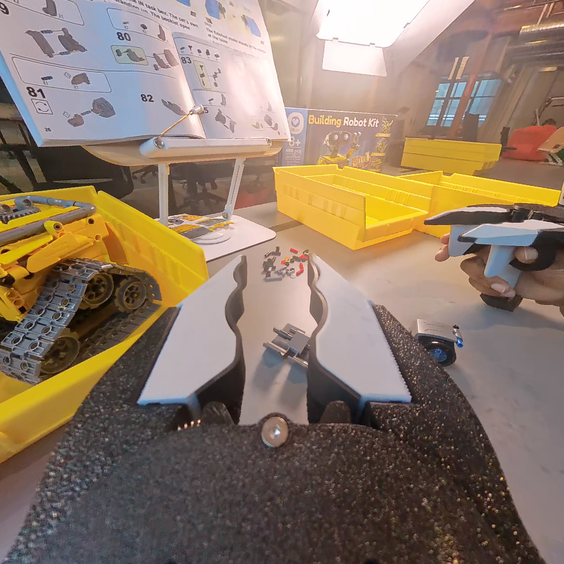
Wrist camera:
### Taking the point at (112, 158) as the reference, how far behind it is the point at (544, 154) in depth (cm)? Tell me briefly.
204.1 centimetres.

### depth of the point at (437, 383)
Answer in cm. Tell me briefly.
Around 6.6 centimetres.

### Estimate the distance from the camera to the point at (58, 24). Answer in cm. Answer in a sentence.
The point at (58, 24) sits about 22.3 centimetres away.

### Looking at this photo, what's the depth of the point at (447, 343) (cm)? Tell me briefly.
Estimated at 22.2 centimetres.

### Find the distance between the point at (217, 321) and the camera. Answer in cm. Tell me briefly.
Estimated at 8.6 centimetres.

